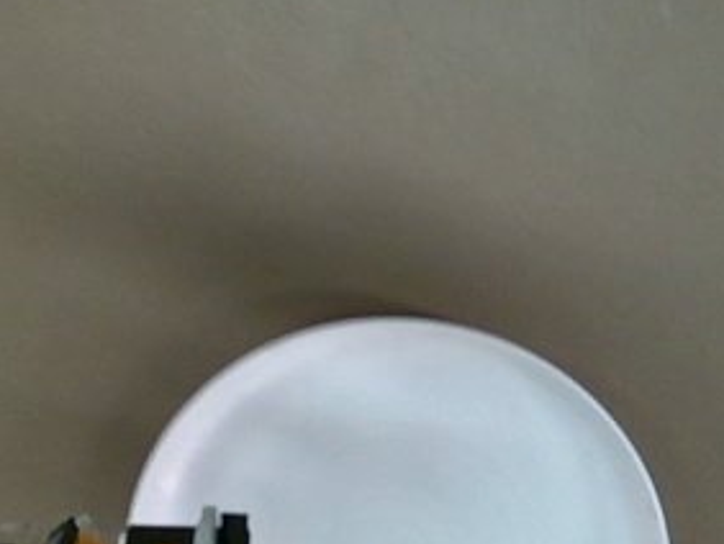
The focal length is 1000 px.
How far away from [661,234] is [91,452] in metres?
0.212

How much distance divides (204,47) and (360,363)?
0.390 ft

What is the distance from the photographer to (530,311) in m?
0.344

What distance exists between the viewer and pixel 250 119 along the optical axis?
0.333m

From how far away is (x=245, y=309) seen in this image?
13.55 inches

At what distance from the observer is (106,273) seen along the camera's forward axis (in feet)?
1.122

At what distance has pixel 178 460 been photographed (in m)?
0.342

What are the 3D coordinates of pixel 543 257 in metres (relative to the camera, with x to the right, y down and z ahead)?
(0.059, -0.004, 0.341)

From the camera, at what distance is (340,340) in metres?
0.333

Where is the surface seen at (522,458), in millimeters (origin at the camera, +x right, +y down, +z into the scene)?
(54, 64, 348)

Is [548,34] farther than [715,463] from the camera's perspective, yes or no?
No

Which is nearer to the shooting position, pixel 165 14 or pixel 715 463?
pixel 165 14

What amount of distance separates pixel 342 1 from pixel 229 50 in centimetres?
4.0

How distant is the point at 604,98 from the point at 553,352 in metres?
0.086

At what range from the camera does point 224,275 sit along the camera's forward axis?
34.2 centimetres

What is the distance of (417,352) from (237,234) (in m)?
0.073

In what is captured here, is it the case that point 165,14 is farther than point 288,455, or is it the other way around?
point 288,455

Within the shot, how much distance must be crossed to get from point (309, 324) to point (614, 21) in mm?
139

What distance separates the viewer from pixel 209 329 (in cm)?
34.5

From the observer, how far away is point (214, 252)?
0.341 meters

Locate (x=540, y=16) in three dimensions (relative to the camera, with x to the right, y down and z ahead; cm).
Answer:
(5.6, -8.1, 32.8)
